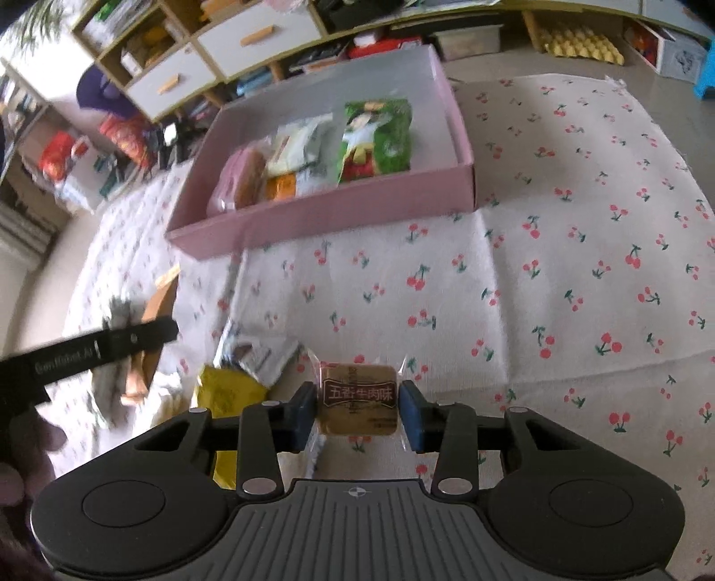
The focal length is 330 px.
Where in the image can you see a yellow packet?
[228, 397]

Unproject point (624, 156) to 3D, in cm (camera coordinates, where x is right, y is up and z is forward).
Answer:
(21.3, 12.1, 18.2)

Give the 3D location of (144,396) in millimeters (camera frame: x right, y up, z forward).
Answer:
(-137, -56, 178)

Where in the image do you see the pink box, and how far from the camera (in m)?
[312, 217], 0.230 m

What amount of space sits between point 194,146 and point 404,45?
0.883m

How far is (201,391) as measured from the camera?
206 mm

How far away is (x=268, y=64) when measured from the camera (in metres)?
0.858

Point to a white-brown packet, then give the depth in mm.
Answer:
(259, 352), 212 mm

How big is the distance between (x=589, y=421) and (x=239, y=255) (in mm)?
282

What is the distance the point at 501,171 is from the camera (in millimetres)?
221

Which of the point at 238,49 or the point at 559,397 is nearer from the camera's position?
the point at 559,397

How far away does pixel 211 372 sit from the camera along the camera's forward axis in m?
0.212

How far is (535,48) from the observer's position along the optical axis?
714mm

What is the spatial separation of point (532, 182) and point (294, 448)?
230 millimetres

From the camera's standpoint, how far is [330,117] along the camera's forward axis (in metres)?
0.294

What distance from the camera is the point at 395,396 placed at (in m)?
0.130

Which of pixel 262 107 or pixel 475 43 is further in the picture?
pixel 475 43

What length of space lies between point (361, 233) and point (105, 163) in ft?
6.027

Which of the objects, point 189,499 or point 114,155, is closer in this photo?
point 189,499

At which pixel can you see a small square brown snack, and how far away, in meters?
(358, 398), 0.130 meters

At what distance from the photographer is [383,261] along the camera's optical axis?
0.739 feet
